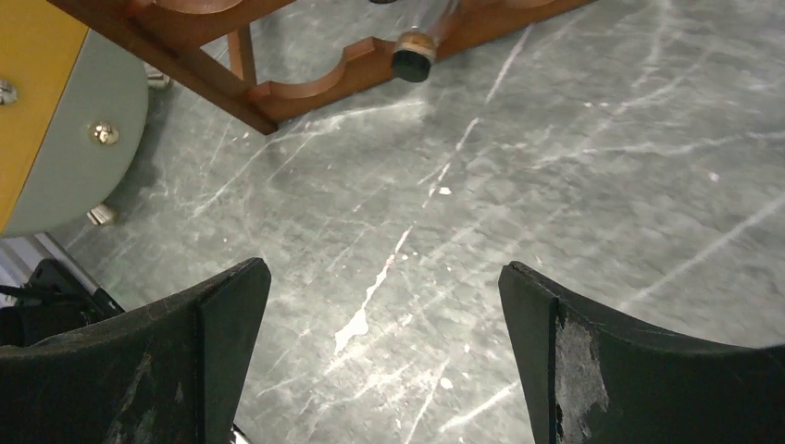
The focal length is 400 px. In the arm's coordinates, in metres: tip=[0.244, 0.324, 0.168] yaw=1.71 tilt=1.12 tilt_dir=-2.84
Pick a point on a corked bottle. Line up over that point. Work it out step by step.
Corked bottle: pixel (417, 41)
Spot straight below the gripper: (459, 292)
Gap right in the picture: about -0.013 m
Gap up in the picture: about 0.169 m
Picture right, in the arm's axes = (cos(yaw), sin(yaw)) = (cos(1.71), sin(1.71)) = (-0.139, 0.990)
Picture up, in the arm's axes = (-sin(yaw), cos(yaw)) = (-0.990, -0.139)
Move = gap right * picture right + gap up * picture up = -0.013 * (-0.139, 0.990) + 0.169 * (-0.990, -0.139) = (-0.166, -0.036) m
Goal = tip + move = (0.244, 0.324) + (-0.166, -0.036) = (0.078, 0.288) m
Length of the move = sqrt((-0.166)^2 + (-0.036)^2) = 0.170 m
Lined up already (within 0.02 m)? 0.170 >= 0.02, so no
